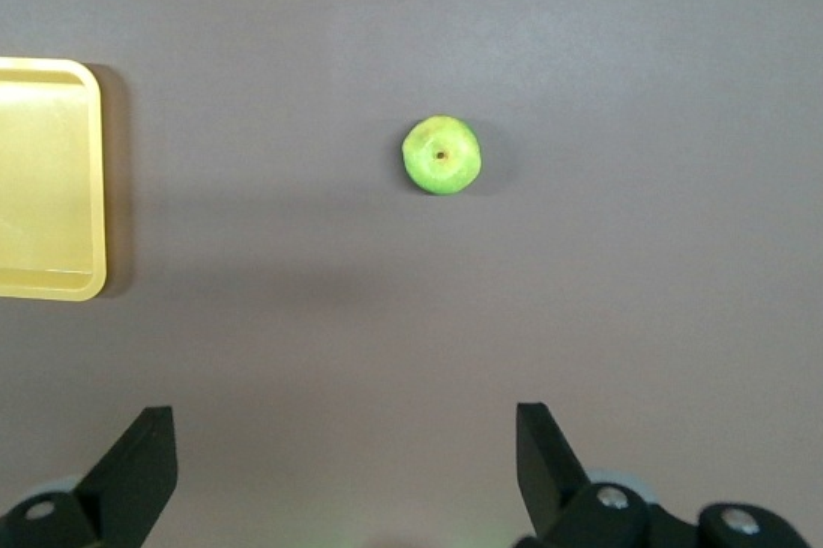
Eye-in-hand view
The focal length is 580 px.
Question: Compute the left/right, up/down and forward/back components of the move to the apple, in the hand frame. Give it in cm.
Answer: I'd say 6.9 centimetres right, 6.6 centimetres up and 38.8 centimetres forward.

